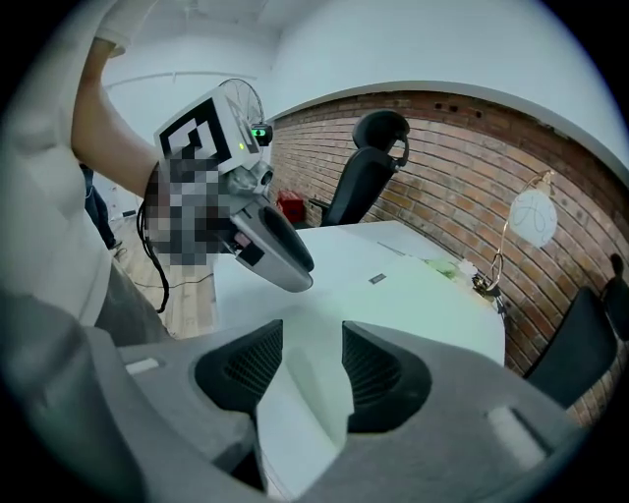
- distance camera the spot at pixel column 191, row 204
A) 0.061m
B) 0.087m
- B)
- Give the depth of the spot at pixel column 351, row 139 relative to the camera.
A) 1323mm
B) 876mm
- B)
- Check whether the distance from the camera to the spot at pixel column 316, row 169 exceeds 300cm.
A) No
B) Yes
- A)
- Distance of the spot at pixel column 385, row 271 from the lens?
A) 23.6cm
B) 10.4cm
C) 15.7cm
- A)
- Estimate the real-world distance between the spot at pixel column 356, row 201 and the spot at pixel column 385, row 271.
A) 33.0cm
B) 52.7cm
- A)
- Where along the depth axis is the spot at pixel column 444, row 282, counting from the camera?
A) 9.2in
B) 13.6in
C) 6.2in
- A)
